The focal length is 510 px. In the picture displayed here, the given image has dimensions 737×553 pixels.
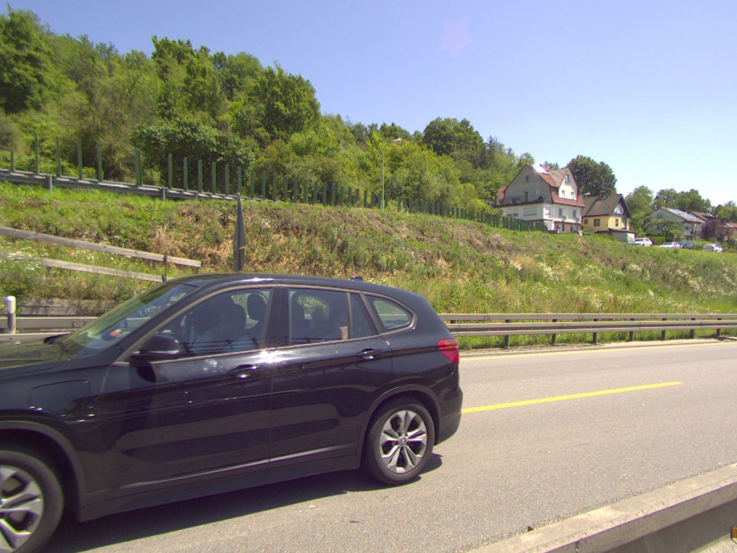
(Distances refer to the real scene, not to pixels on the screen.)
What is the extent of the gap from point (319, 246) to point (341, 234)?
118cm

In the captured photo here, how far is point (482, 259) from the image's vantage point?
2538 cm

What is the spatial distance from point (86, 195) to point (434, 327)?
15370mm

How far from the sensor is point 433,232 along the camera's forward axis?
26163 millimetres

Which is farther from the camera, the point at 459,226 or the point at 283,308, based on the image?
the point at 459,226

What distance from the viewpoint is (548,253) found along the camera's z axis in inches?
1330

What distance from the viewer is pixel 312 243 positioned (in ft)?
62.3

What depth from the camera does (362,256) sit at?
2034cm

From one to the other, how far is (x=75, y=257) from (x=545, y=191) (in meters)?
79.3

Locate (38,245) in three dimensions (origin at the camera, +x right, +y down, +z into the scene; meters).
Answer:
(-7.47, -0.68, 11.09)

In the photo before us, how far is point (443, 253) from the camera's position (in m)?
24.1

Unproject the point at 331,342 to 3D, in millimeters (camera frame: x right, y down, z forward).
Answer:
(-310, 526, 4135)

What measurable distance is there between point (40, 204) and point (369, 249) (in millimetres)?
11647

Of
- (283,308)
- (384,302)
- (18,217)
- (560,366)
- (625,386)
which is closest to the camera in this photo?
(384,302)

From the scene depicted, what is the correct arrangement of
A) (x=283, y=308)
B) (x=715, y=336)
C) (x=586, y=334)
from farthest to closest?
(x=715, y=336) > (x=586, y=334) > (x=283, y=308)

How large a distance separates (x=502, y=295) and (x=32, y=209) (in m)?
15.6

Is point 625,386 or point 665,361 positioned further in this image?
point 665,361

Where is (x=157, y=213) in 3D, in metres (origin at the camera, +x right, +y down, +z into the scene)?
(-6.92, -1.98, 16.31)

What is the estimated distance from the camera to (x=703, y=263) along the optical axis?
172ft

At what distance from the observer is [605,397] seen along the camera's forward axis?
7423 mm

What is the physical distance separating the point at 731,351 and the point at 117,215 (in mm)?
18018

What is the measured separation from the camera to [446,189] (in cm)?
4807

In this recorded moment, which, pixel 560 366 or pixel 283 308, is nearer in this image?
pixel 283 308
